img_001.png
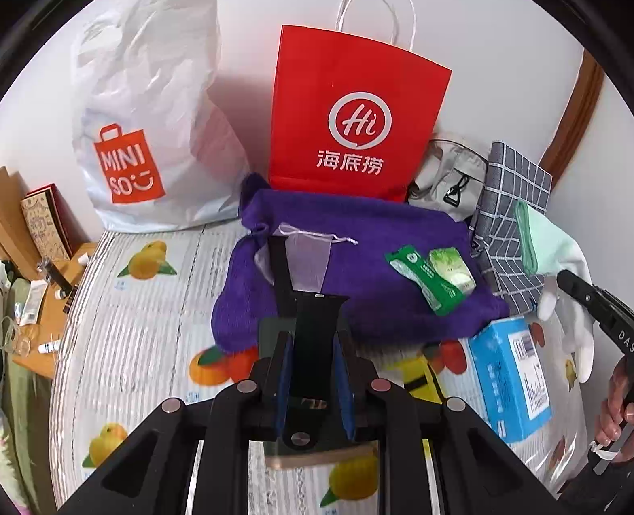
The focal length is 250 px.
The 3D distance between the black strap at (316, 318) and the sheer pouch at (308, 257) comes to 19.3 cm.
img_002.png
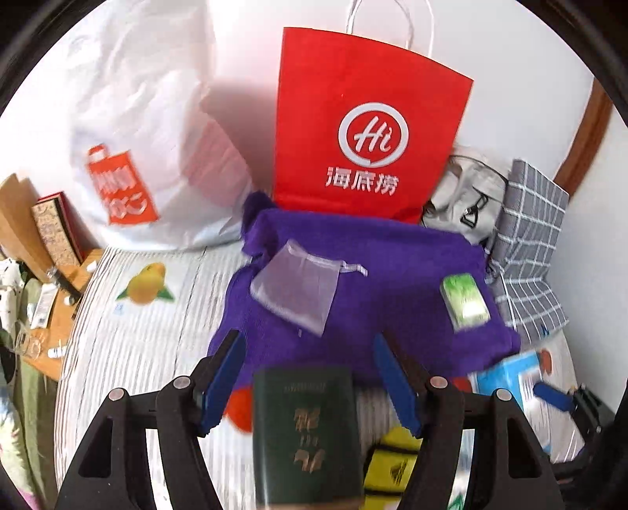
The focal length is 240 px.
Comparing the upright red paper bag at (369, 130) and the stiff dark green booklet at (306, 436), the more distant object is the upright red paper bag.
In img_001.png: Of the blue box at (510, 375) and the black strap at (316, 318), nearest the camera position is the black strap.
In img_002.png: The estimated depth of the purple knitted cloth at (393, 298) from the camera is 29.4 cm.
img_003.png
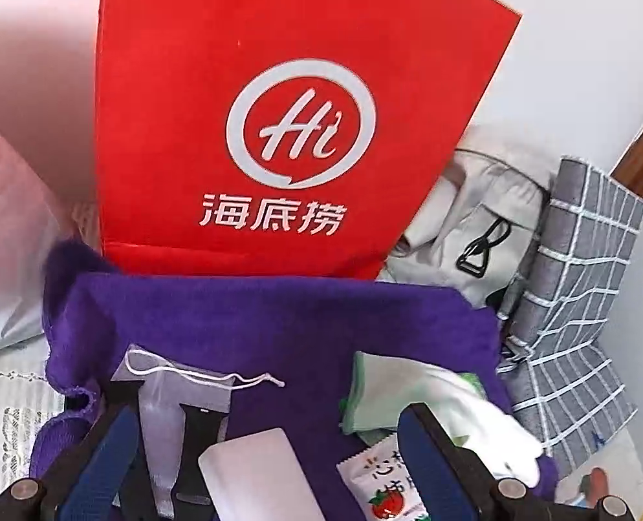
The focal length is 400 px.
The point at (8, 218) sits 16.7 cm from the camera.
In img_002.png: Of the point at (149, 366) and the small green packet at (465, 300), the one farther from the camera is the small green packet at (465, 300).
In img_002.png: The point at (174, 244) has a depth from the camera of 26.9 cm.
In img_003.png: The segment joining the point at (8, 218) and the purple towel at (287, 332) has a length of 21.3 cm.
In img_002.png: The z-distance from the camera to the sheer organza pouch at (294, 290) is 27.7 cm.
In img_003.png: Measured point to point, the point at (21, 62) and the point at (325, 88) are 22.2 cm apart.
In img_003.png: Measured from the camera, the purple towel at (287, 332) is 30.2 cm away.
